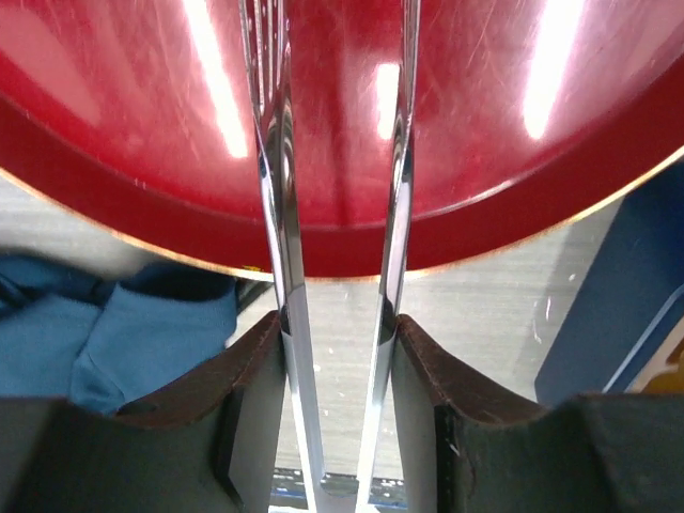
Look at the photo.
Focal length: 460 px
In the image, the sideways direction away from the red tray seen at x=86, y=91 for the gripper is right.
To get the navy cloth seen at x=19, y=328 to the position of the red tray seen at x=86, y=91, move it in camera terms 8 centimeters to the right, 10 centimeters up and 7 centimeters back.
